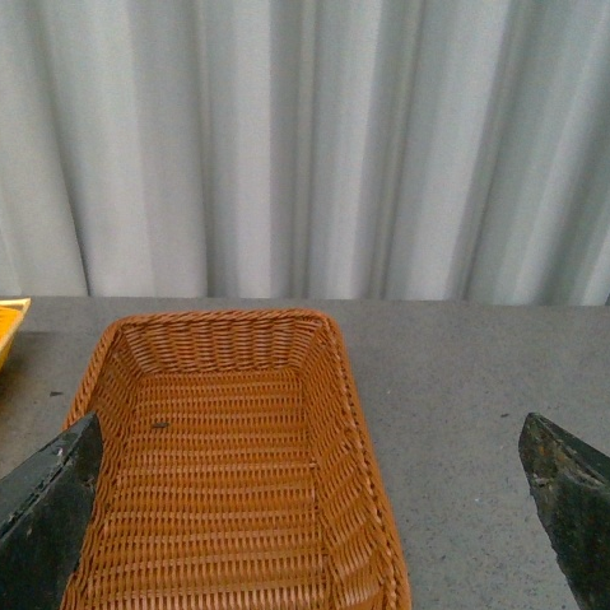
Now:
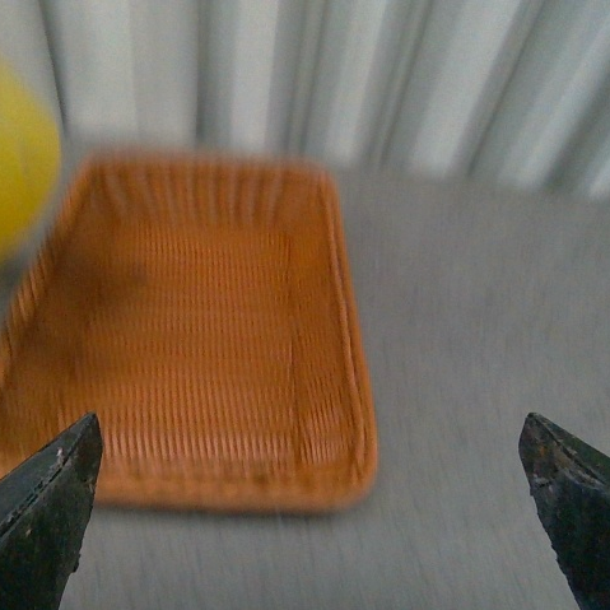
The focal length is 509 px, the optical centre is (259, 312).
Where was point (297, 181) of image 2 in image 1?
[302, 322]
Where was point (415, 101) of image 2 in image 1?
[403, 237]
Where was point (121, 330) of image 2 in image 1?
[147, 481]
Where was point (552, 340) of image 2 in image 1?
hidden
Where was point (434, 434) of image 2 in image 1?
[471, 564]
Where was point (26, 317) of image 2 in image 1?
hidden
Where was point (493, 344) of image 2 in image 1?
[516, 461]
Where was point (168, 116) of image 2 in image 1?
[181, 274]
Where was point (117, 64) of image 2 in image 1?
[134, 235]
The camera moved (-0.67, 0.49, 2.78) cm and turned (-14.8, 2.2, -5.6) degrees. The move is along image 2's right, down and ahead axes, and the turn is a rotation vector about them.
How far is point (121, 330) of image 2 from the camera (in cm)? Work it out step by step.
Same point in image 1: (147, 481)
Lens distortion: small
With the camera's turn undone = (147, 481) rotated by (14.8, -2.2, 5.6) degrees = (123, 333)
Shift in y = 333 - 330 = 3 px, too small to triangulate
Depth: about 40.9 cm
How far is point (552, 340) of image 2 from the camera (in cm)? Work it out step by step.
Same point in image 1: hidden, so can't triangulate
Depth: about 46.8 cm
